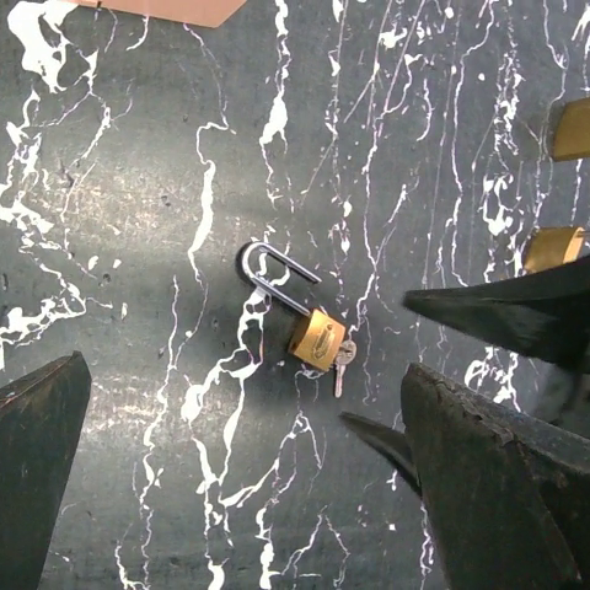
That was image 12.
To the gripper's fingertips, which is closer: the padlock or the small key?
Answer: the small key
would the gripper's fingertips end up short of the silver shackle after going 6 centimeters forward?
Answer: yes
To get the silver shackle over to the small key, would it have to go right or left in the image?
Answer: right
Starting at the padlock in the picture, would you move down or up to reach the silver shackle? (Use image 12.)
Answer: down
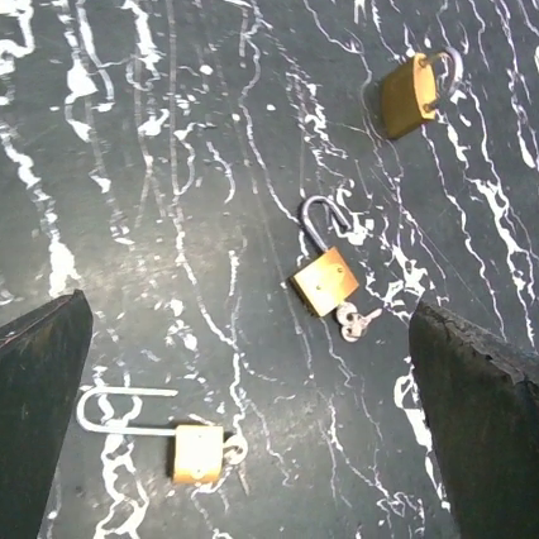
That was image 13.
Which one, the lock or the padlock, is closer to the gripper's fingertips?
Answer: the padlock
